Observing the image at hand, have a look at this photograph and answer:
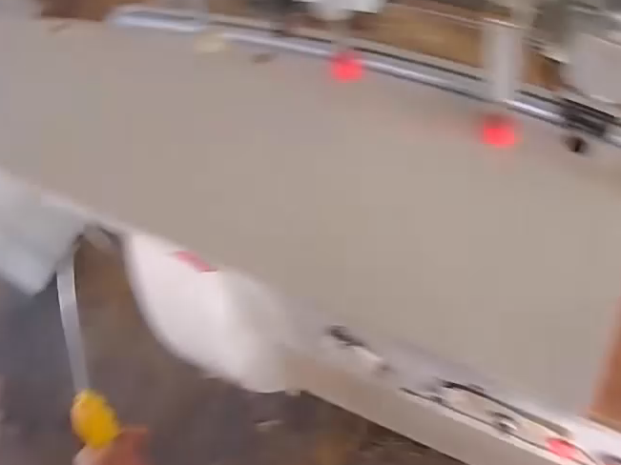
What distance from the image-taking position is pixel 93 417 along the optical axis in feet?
1.780

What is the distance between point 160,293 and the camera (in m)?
0.921

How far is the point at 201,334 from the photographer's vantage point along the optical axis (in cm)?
94.8

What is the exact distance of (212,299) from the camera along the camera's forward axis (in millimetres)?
898

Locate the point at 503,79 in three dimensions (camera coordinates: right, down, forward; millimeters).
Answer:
(234, -188, 666)

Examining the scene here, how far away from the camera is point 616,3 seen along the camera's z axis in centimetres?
44.0

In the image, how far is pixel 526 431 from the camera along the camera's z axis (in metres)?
0.733

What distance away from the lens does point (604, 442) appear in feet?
2.178

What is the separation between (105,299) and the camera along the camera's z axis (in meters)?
1.559

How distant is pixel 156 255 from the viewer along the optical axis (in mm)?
882

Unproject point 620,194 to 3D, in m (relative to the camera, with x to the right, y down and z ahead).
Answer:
(0.398, -0.056, 0.675)
